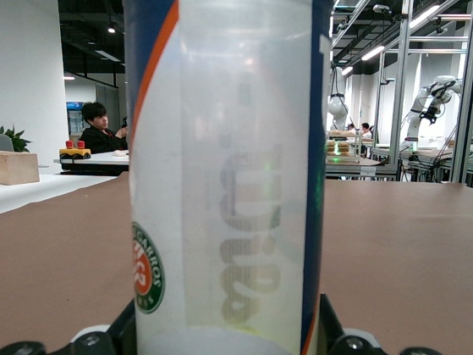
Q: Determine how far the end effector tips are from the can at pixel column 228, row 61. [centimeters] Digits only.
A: 12.3
